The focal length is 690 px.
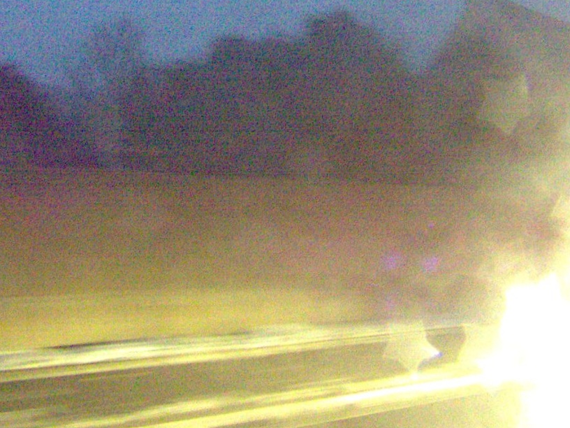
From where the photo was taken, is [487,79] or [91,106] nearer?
[487,79]

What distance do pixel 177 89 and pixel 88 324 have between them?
588 inches

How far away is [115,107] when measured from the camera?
2025 centimetres

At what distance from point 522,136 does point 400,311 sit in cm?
940

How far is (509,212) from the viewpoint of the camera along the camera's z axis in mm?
11161

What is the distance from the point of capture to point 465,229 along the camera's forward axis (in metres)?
10.4

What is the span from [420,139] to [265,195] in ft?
32.6

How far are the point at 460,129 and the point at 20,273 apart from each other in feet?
42.3

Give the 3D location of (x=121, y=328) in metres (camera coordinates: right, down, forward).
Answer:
(-1.69, 1.14, 6.98)

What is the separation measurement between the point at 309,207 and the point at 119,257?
2557mm

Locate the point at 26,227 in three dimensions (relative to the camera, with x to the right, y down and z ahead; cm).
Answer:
(-249, 13, 637)

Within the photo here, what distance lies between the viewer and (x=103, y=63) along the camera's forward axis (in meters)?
17.4

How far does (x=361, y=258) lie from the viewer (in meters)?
9.04

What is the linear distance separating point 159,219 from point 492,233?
227 inches

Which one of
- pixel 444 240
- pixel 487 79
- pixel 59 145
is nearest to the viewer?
pixel 444 240

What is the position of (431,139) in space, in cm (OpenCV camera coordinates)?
(358, -178, 1770)

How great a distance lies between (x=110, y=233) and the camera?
689cm

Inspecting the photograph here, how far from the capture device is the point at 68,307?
6678 millimetres

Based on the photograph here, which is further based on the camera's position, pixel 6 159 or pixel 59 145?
pixel 59 145

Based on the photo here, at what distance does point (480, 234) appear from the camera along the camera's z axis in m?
10.7

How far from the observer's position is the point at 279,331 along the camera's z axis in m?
7.80

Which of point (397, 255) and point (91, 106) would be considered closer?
point (397, 255)

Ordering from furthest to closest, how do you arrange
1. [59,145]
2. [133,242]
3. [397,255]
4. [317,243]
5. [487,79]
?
[59,145] → [487,79] → [397,255] → [317,243] → [133,242]
